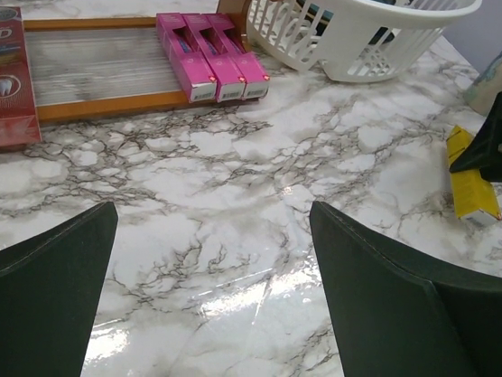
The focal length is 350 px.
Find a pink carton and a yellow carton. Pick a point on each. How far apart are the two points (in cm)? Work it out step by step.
Pink carton: pixel (196, 76), depth: about 45.5 cm
Yellow carton: pixel (477, 207), depth: about 43.6 cm
Gap in the image plane: about 38.9 cm
Depth gap = 45.5 - 43.6 = 1.9 cm
Straight-line distance = sqrt(gap in the image plane^2 + depth gap^2) = sqrt(38.9^2 + 1.9^2) = 38.9 cm
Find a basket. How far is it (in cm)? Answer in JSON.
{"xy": [364, 40], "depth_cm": 52.4}
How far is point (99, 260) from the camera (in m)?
0.130
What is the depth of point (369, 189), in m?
0.493
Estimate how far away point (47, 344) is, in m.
0.093
